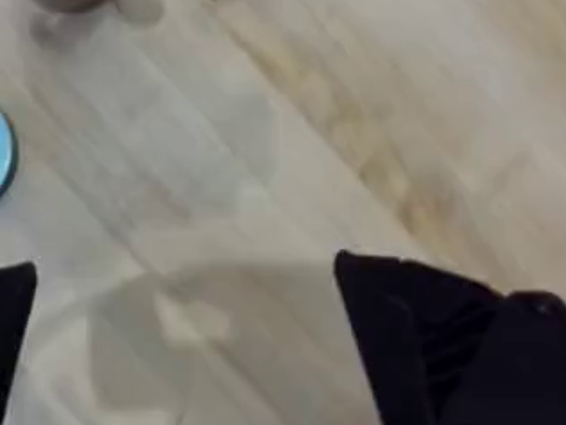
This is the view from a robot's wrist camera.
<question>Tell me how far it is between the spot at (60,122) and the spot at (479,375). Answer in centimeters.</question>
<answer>Best guess: 31.8 cm.</answer>
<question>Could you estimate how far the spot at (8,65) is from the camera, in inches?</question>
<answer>Depth: 15.0 in.</answer>
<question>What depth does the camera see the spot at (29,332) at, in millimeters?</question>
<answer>Around 377 mm.</answer>
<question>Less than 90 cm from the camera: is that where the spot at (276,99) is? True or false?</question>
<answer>True.</answer>
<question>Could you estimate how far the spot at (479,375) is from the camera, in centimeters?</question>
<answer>Approximately 13.1 cm.</answer>
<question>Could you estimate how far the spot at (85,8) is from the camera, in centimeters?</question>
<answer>Maybe 38.4 cm.</answer>
